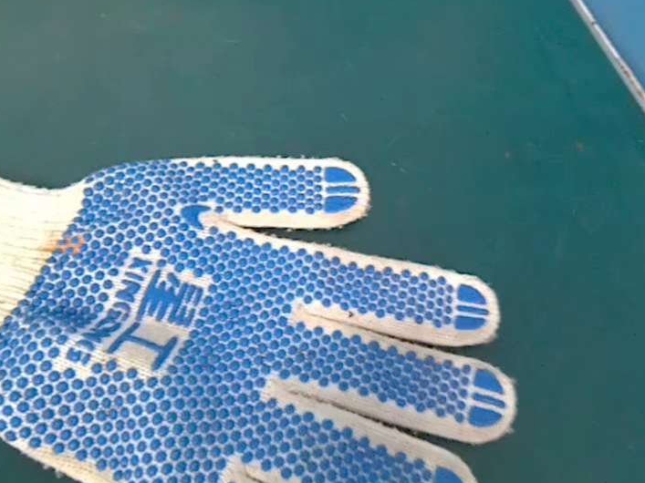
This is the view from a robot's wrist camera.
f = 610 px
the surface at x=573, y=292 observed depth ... 24 cm
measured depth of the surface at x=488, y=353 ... 23 cm
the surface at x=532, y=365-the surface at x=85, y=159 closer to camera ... The surface at x=532, y=365
